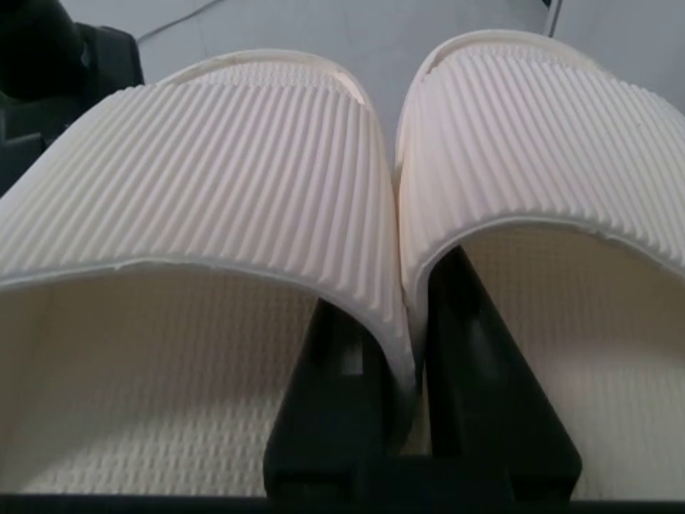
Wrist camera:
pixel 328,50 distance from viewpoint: 982 millimetres.
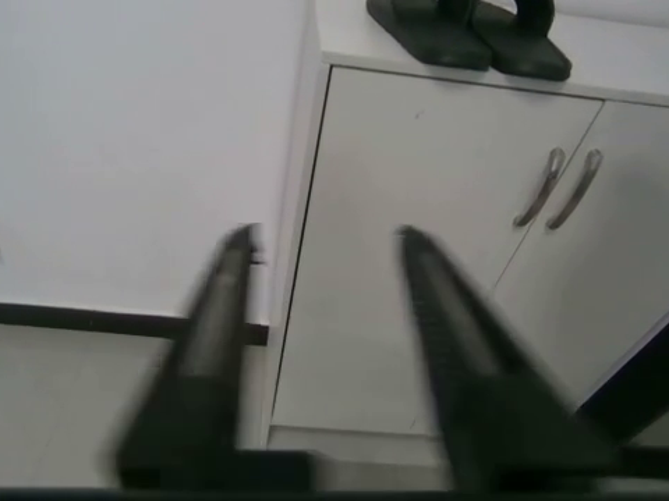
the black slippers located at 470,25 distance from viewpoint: 449 millimetres.
